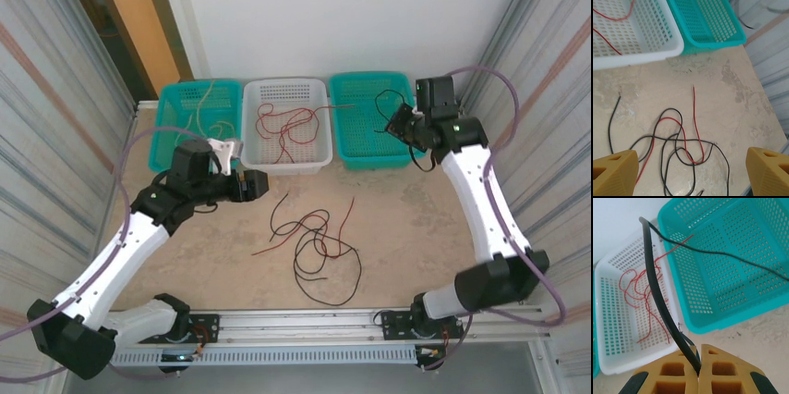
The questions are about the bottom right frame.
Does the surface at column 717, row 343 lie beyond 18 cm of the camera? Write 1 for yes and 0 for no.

1

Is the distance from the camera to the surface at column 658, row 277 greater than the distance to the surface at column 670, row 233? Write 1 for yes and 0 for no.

1

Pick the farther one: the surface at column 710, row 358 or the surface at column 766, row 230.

the surface at column 766, row 230

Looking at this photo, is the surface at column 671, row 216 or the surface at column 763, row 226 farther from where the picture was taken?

the surface at column 671, row 216

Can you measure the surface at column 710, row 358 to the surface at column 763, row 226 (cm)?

39.9 cm

